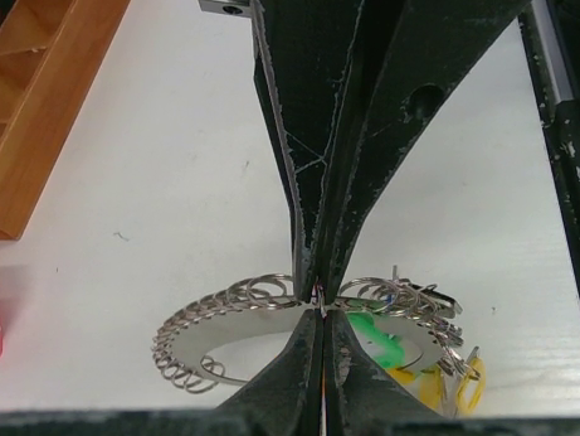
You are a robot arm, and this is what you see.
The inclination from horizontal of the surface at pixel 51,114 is 86°.
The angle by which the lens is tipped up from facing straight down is 38°.
